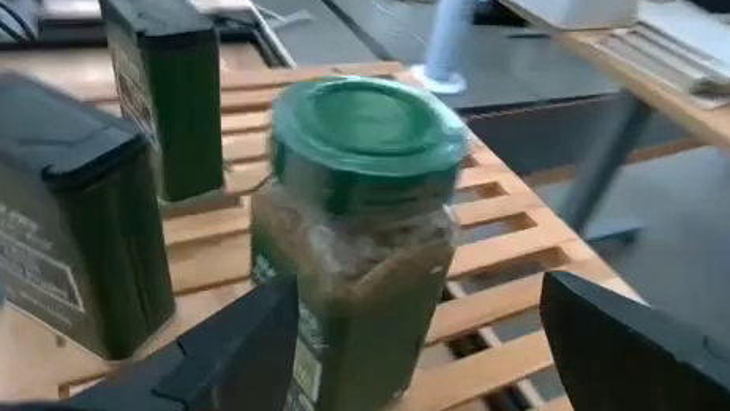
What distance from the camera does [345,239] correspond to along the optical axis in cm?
11.6

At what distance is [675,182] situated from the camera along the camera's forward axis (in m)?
2.001

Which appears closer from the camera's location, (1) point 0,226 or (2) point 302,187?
(2) point 302,187

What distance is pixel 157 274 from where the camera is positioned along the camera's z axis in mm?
177

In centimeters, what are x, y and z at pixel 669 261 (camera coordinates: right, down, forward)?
(97.4, 18.0, 161.8)

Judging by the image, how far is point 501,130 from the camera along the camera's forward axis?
2.036 metres

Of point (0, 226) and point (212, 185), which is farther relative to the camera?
point (212, 185)

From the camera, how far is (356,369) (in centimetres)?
14.3

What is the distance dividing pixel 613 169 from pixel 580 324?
1.377 m

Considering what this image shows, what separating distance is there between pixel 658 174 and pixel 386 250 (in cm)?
223.3

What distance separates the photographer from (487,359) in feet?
0.679

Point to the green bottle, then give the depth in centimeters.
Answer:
(359, 253), 11.7 centimeters

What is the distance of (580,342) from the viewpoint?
90 millimetres

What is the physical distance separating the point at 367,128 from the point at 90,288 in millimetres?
103

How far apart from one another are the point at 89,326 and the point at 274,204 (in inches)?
3.65

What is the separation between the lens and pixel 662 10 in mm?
1045

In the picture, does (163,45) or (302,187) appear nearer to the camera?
(302,187)

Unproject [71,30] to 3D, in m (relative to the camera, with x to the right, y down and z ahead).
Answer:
(-0.407, -0.243, 0.718)
